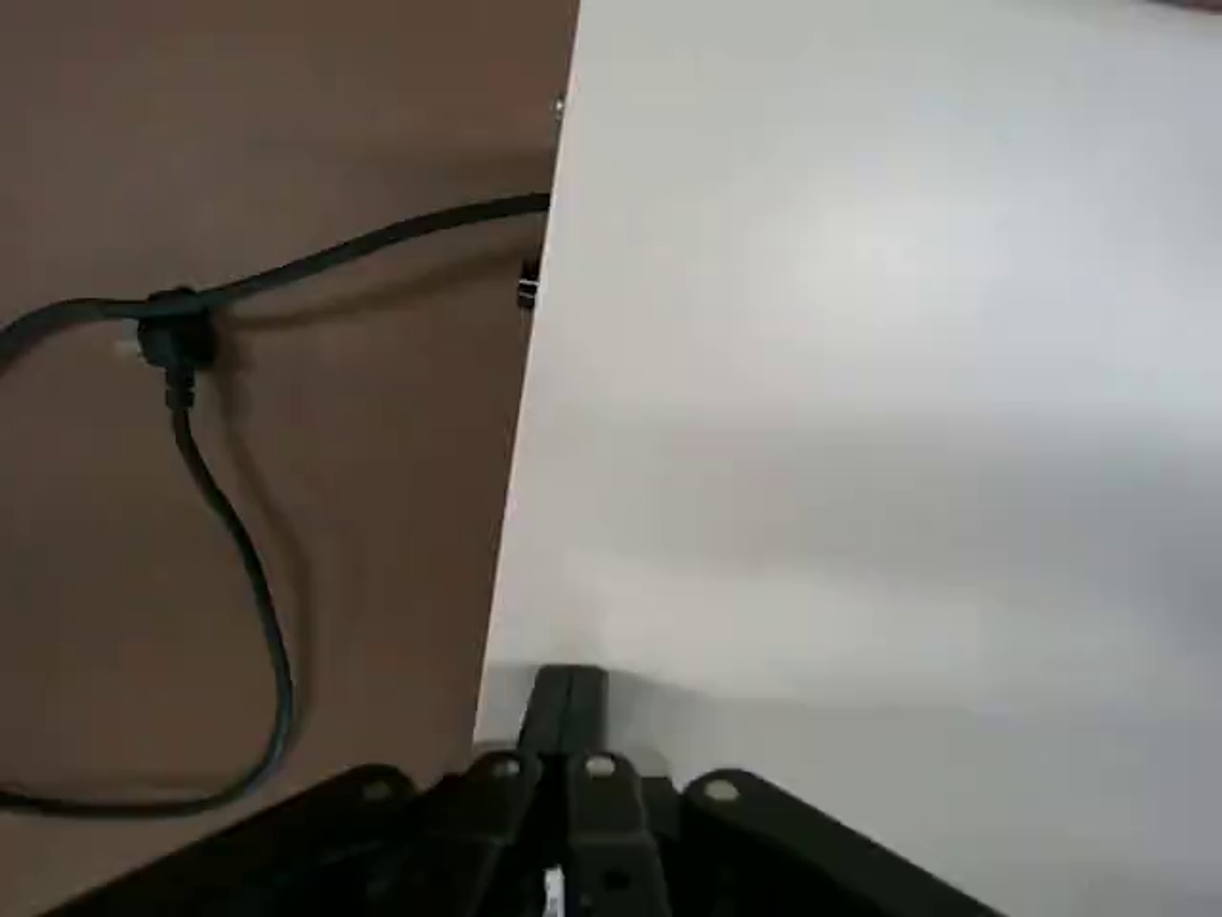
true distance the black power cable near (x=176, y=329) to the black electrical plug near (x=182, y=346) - 0.8 centimetres.
